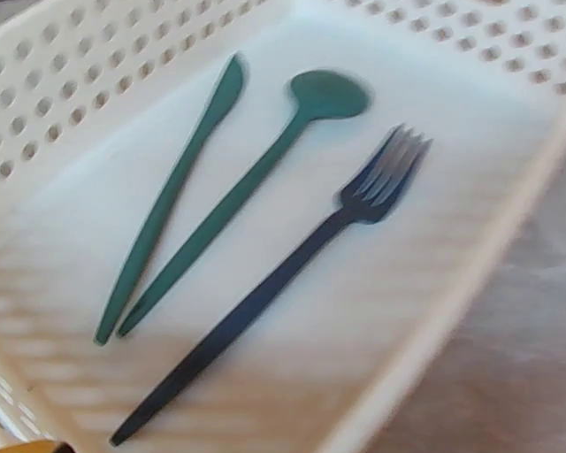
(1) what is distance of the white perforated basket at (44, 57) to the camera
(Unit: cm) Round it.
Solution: 24 centimeters.
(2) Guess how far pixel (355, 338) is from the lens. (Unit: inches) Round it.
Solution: 8 inches.
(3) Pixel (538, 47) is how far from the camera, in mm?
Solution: 267 millimeters.
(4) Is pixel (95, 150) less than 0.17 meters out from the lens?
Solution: No.
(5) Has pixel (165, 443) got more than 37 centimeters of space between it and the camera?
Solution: No.
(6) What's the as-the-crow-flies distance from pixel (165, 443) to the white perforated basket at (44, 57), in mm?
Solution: 165 millimeters.
